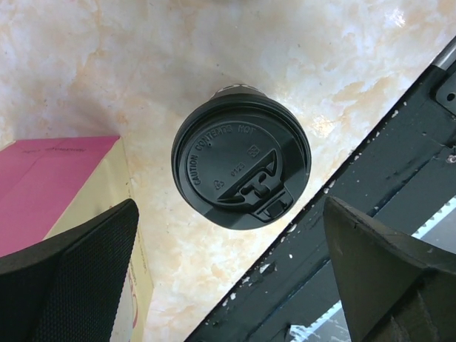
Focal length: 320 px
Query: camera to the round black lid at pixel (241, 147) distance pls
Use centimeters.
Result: 19.0 cm.
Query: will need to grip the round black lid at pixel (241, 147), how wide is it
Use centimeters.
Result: 8.5 cm.
